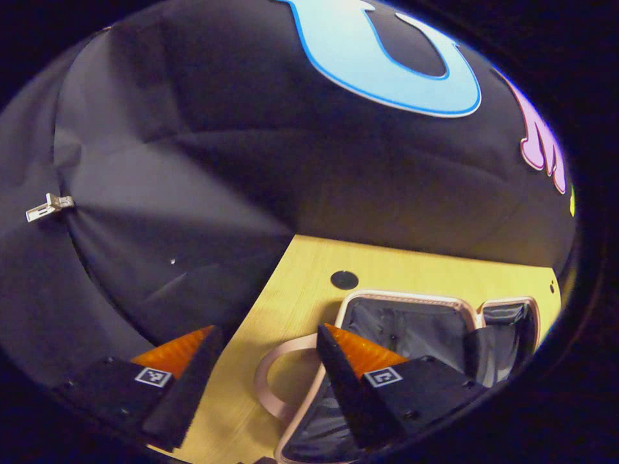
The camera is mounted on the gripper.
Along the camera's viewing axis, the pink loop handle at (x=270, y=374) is 8 inches out.
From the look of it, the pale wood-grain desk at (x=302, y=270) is 16 inches from the camera.
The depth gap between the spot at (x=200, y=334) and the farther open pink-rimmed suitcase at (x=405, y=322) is 6 inches.
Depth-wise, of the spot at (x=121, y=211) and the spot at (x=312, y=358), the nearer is the spot at (x=312, y=358).
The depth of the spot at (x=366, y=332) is 10 inches.
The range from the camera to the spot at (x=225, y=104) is 9 inches.
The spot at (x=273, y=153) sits 12 inches from the camera.
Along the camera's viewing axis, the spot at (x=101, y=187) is 10 inches out.
